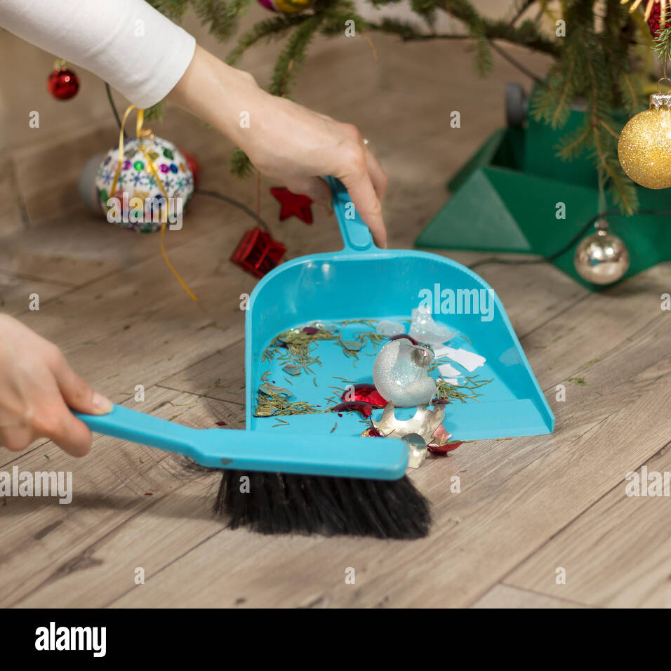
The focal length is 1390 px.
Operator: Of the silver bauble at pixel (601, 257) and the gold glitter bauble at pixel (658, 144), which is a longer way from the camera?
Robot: silver bauble
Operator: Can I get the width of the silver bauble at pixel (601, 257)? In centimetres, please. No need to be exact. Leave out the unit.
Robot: 5
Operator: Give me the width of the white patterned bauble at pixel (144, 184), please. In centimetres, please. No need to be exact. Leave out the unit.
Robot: 8
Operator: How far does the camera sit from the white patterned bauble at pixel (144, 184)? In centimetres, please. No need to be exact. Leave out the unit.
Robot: 125
